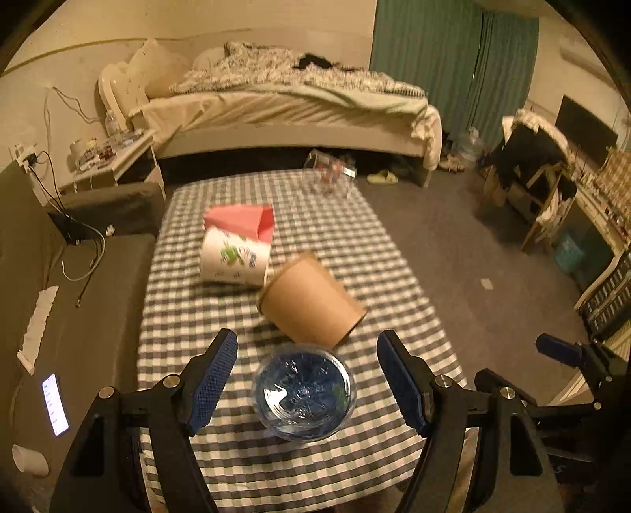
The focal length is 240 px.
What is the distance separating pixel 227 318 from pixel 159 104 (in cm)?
142.5

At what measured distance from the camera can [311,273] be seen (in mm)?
239

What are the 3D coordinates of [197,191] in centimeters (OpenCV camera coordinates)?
(-23.1, -16.8, 45.9)

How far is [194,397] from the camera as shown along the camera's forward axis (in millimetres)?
68

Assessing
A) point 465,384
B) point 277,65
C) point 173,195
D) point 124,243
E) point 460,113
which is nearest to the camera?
point 465,384

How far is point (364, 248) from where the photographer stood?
0.38m

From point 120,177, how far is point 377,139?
1.41m

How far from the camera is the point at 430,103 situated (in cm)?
232.3

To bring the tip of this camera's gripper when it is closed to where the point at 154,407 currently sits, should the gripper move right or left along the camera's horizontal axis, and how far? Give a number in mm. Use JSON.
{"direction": "left", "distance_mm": 50}

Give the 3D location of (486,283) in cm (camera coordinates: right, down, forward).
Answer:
(96.1, 7.0, 103.5)

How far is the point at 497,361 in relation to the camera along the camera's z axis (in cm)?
75.4

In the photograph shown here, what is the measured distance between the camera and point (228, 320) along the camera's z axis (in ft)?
0.93

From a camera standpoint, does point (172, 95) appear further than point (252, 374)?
Yes

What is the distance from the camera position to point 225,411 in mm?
213

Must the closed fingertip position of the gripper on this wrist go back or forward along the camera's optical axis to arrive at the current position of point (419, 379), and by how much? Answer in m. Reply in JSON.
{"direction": "back", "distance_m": 0.054}

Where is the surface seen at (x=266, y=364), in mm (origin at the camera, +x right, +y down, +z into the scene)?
(-27, 62, 152)

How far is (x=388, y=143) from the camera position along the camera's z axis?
4.288ft

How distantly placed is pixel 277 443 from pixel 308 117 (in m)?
1.42

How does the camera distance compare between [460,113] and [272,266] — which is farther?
[460,113]

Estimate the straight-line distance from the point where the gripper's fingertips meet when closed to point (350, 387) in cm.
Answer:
6.0

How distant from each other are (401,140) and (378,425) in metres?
1.55

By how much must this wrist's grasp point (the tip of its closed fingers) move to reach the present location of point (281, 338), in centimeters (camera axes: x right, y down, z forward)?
(-2.9, 4.5, 14.5)

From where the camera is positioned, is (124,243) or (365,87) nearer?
(124,243)

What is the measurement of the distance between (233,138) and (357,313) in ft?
4.33

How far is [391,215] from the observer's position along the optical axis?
1317 mm

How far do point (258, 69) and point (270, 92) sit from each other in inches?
16.88

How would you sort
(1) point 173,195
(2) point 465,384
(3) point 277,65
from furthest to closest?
(3) point 277,65
(1) point 173,195
(2) point 465,384
